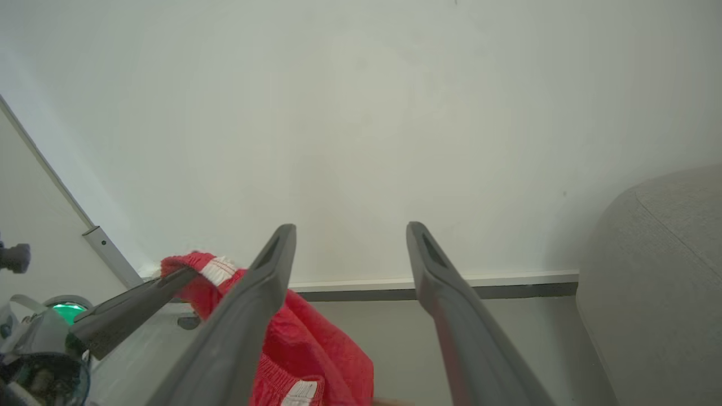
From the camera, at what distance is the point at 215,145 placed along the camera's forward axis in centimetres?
56.9

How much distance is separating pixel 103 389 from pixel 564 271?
1103mm

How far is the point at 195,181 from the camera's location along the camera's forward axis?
62.9 cm

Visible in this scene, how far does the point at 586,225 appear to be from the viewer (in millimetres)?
479

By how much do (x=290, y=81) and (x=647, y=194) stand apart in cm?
52.8

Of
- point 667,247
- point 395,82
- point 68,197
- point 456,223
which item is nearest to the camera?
point 667,247

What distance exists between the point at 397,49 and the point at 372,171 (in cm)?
20.8

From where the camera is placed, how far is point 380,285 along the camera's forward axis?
681 millimetres

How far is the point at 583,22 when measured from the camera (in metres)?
0.34

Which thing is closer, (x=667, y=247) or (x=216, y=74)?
(x=667, y=247)

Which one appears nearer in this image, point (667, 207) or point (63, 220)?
point (667, 207)

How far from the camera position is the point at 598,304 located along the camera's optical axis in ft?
1.21

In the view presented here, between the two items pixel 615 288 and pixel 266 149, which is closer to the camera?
pixel 615 288

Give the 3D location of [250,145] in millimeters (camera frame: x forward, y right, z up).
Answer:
(551, -218, 113)

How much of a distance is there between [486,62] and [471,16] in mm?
65

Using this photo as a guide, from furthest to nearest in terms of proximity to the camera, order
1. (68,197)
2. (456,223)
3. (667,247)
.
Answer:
(68,197) → (456,223) → (667,247)

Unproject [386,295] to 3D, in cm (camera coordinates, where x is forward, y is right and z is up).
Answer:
(71.0, 7.0, -24.2)

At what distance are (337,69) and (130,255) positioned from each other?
0.83m

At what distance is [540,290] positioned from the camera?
576 mm

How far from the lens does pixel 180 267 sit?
0.21 meters

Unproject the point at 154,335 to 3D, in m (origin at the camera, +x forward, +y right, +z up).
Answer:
(0.787, -0.599, -0.392)

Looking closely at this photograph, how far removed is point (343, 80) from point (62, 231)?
2.443 feet

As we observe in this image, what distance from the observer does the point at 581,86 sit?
1.245 ft
